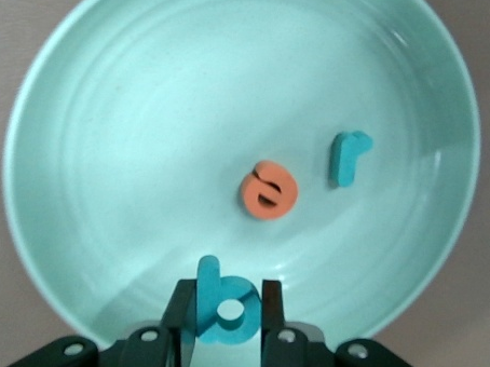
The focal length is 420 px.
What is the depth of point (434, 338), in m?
0.259
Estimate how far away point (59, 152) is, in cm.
16.9
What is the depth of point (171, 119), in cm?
18.1
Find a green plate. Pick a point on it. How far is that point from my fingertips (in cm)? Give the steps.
Where the fingertips would meet: pixel (231, 305), depth: about 16.4 cm
Green plate: pixel (126, 109), depth: about 17.5 cm
Forward = object depth - fingertip depth = 17.5 - 16.4 = 1.1 cm
Right of the fingertips: about -4.4 cm
Down from the fingertips: about -7.8 cm
Straight-line distance = sqrt(forward^2 + right^2 + down^2) = sqrt(1.1^2 + (-4.4)^2 + (-7.8)^2) = 9.0 cm
